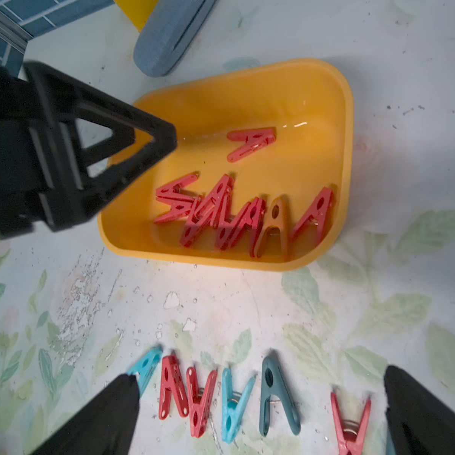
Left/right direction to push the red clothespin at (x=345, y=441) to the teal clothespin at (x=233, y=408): left.
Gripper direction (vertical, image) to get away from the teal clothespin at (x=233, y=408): up.
